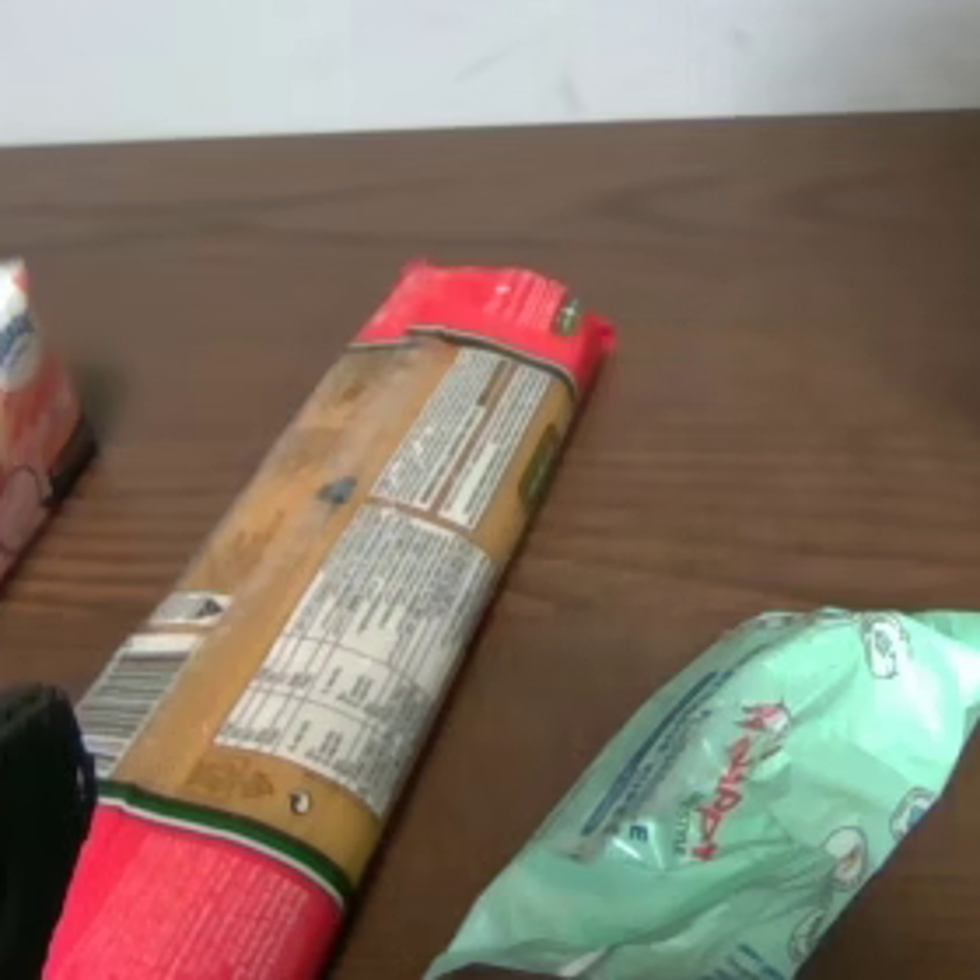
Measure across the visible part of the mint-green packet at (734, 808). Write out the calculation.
Physical size ≈ 5.5 cm
Edge pixels: (631, 722), (846, 901)
Apparent size = √((846 − 631)² + (901 − 722)²) = 280 px
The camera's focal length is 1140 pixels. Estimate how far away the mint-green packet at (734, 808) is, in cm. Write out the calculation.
Depth = focal length × physical size / apparent size = 1140 × 5.5 / 280 = 22.4 cm
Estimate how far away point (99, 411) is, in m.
0.423
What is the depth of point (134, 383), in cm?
43.7
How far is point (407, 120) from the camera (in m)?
0.619
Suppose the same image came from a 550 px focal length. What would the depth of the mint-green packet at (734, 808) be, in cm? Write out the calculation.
Depth = focal length × physical size / apparent size = 550 × 5.5 / 280 = 10.8 cm
